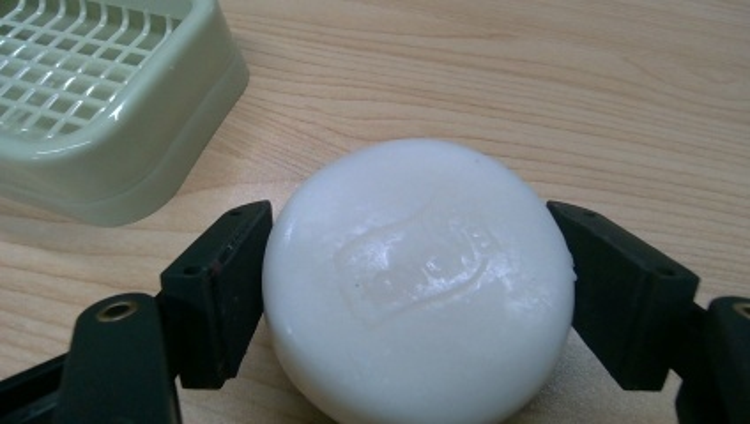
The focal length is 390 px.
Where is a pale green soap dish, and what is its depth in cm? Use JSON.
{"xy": [122, 69], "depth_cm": 13.6}
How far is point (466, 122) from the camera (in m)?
0.141
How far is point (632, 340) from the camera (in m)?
0.068
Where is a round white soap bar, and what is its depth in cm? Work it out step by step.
Position in the image: (418, 269)
Edge pixels: (264, 281), (572, 281)
Span in pixels = 572 - 264 = 308 px
True span: about 5.7 cm
Depth = focal length * true span / span in pixels = 390 * 5.7 / 308 = 7.2 cm
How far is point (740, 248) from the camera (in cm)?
11.6
